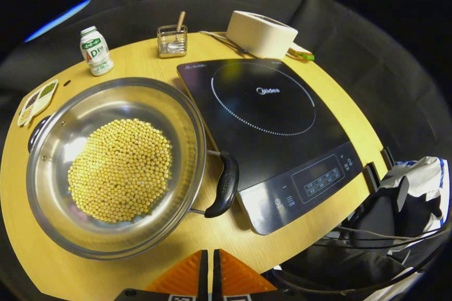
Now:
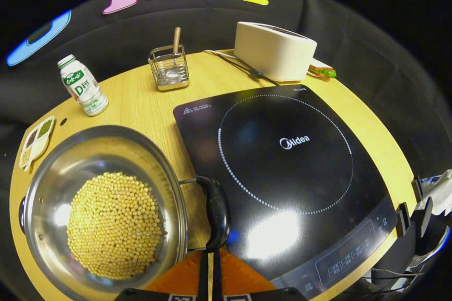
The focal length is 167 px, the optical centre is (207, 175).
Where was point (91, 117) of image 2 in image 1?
[96, 77]
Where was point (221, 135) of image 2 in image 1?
[213, 83]
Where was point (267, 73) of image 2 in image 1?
[252, 51]
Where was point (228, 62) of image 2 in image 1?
[220, 42]
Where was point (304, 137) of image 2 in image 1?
[275, 89]
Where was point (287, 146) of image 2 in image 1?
[261, 92]
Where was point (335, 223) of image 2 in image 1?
[302, 147]
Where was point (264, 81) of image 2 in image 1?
[248, 56]
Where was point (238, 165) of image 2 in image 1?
[225, 100]
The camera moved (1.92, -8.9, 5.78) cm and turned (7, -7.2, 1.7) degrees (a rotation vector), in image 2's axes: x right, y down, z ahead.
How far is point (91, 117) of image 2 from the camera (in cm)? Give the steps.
In image 1: (96, 77)
Lens distortion: too large to triangulate
Depth ≈ 31.1 cm
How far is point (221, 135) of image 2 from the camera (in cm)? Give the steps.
In image 1: (213, 83)
Lens distortion: too large to triangulate
Depth ≈ 19.4 cm
